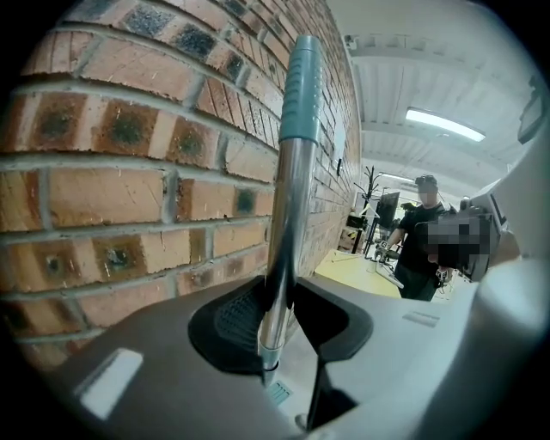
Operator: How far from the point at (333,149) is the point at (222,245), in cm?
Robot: Looks like 61.8 cm.
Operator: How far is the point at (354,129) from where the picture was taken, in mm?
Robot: 1090 mm, roughly.
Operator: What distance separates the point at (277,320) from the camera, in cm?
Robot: The camera is 8.9 cm from the point at (277,320).
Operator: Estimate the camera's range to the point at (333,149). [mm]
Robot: I'd say 542 mm.
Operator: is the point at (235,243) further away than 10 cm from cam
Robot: Yes
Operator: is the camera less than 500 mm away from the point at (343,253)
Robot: No
